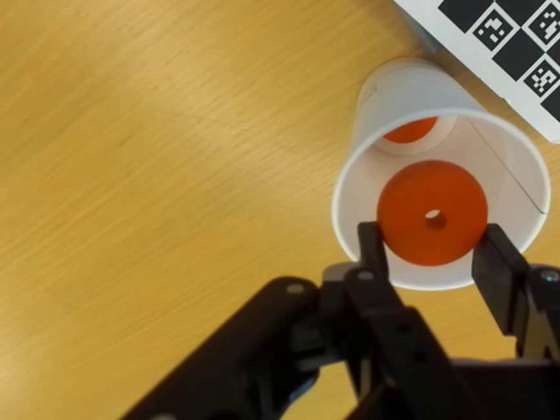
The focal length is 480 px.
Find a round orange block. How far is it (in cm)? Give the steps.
Position in the image: (429, 189)
Edge pixels: (415, 163), (451, 262)
Size in the image = sqrt((451 - 415)^2 + (262 - 163)^2) = 105 px
Physical size: about 3.8 cm
Distance from the camera = focal length * physical size / size in the image = 480 * 3.8 / 105 = 17.4 cm
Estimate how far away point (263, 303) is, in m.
0.113
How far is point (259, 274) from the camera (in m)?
0.359
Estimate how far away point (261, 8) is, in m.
0.253
